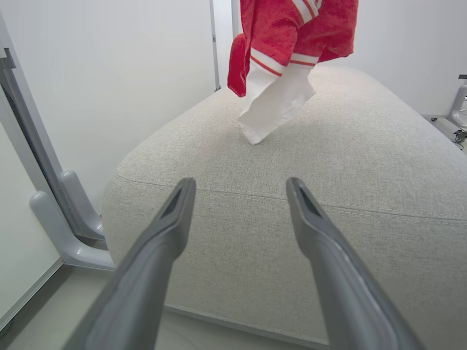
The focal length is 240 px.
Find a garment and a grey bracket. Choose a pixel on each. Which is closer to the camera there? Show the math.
Garment: pixel (276, 29), depth ≈ 23.0 cm
Grey bracket: pixel (81, 255), depth ≈ 53.3 cm
Compare the depths: 23.0 < 53.3
Closer to the camera: garment
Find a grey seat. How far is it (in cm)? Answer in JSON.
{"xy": [414, 204], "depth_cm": 24.2}
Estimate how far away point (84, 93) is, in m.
0.562
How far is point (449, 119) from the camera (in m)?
1.268
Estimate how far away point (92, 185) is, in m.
0.610
